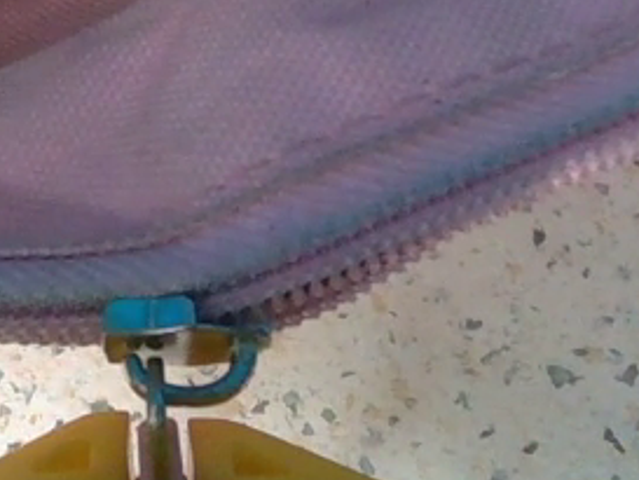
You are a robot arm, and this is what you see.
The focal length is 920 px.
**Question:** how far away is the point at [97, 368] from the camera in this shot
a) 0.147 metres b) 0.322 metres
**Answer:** a

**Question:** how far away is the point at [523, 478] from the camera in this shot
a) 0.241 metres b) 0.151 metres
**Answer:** b

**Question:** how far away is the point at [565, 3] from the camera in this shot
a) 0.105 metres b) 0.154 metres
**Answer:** a

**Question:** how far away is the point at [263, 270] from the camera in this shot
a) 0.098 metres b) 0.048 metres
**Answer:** a

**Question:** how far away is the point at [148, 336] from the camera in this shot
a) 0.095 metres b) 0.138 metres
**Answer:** a

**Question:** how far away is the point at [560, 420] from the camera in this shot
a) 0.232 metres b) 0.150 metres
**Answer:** b

